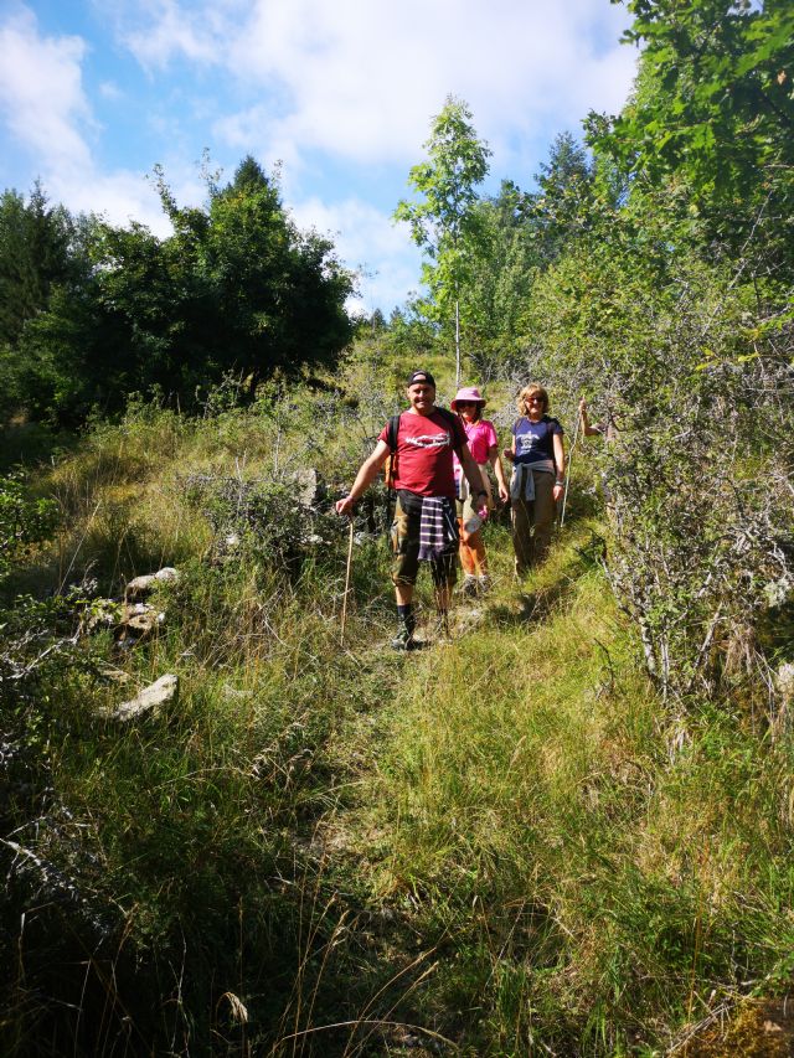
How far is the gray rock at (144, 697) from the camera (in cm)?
298.6
